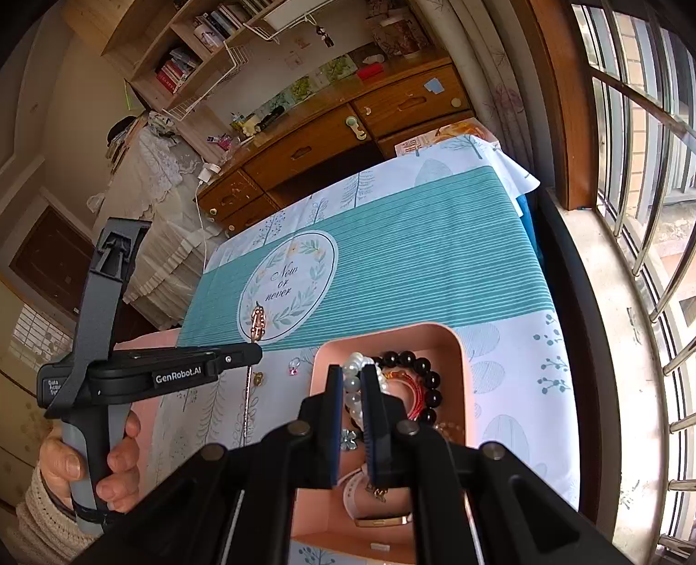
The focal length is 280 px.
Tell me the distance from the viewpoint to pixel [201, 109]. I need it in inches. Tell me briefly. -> The range from the camera to pixel [201, 109] is 45.8 inches.
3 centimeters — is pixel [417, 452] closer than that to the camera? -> No
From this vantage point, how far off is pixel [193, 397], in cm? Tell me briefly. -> The camera is separated from pixel [193, 397] by 39.1 centimeters.
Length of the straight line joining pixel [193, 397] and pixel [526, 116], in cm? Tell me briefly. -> The segment joining pixel [193, 397] and pixel [526, 116] has a length of 106.9 centimeters.
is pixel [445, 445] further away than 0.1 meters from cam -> No
